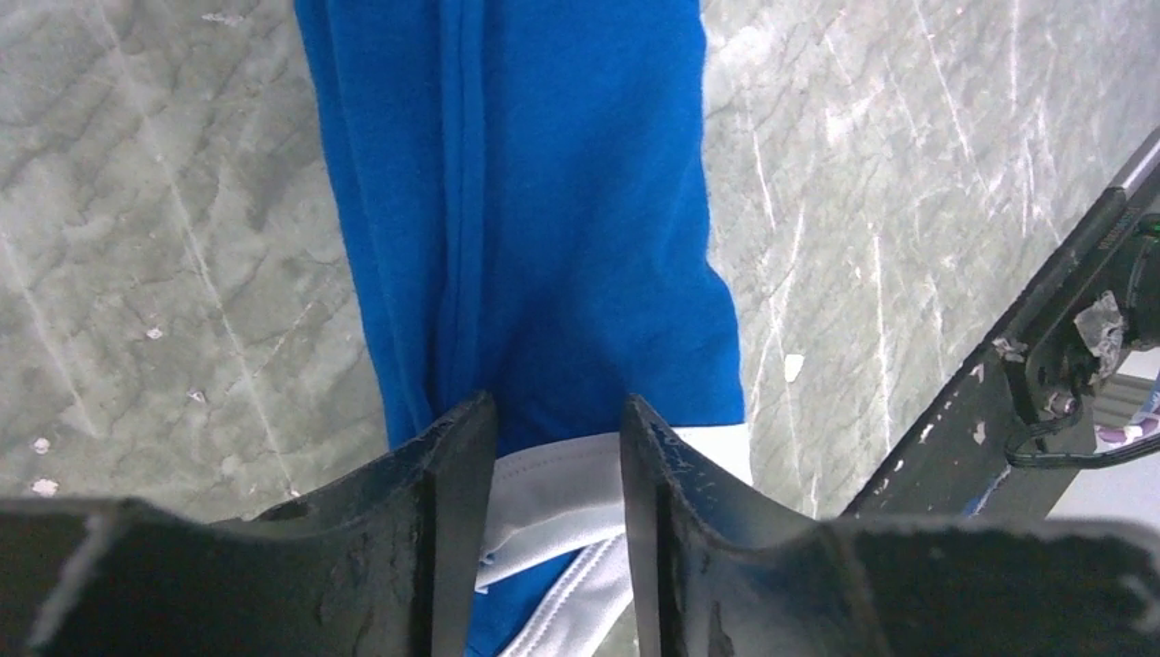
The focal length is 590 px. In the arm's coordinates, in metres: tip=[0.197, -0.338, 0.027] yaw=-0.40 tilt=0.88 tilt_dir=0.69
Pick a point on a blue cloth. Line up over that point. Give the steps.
Blue cloth: pixel (509, 108)
Spot straight below the gripper: (554, 401)
Error right in the image ~ -0.013 m
Error up in the image ~ 0.068 m
Image right, in the arm's axes = (cos(yaw), sin(yaw)) = (cos(-0.40), sin(-0.40)) = (0.921, -0.389)
Image up, in the arm's axes = (-sin(yaw), cos(yaw)) = (0.389, 0.921)
Move = error right * image right + error up * image up = -0.013 * (0.921, -0.389) + 0.068 * (0.389, 0.921) = (0.014, 0.068) m
New position = tip + move = (0.197, -0.338) + (0.014, 0.068) = (0.211, -0.270) m
Length of the move = sqrt(0.014**2 + 0.068**2) = 0.069 m
Lined up before moving (within 0.02 m)? 0.069 >= 0.02, so no
